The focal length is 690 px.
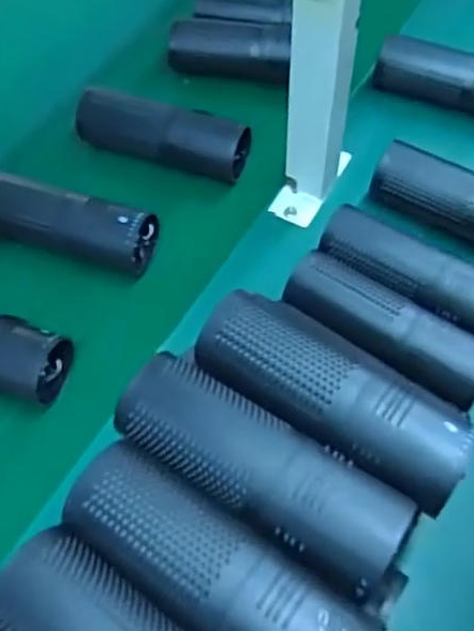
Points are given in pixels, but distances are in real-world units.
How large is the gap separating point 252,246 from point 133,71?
26.6 cm

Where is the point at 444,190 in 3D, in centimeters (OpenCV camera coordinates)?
(17.6, -10.6, 57.7)

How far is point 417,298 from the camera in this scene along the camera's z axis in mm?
535

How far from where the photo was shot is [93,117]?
24.86 inches

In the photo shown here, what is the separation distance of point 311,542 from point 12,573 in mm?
143

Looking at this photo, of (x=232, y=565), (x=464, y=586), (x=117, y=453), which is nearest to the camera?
(x=232, y=565)

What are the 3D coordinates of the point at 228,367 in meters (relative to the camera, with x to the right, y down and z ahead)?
(-0.005, 0.030, 0.402)

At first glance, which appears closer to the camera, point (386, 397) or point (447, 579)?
point (386, 397)

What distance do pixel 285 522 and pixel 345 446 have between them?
0.052 meters

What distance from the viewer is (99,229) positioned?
1.841ft

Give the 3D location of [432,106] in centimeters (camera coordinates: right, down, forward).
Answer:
(19.8, -21.2, 68.3)

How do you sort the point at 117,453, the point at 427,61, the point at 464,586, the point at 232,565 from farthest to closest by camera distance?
the point at 427,61 > the point at 464,586 > the point at 117,453 > the point at 232,565

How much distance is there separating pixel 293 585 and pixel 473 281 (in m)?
0.286

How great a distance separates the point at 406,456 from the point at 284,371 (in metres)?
0.080

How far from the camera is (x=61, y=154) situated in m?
0.679

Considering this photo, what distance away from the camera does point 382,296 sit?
20.67 inches

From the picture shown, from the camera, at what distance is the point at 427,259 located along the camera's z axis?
543 millimetres

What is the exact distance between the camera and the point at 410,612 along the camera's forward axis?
470 millimetres

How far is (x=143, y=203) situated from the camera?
670 mm

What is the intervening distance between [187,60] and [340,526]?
53.9cm

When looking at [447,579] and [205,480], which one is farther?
[447,579]

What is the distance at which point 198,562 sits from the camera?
33.9 cm

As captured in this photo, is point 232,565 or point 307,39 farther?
point 307,39
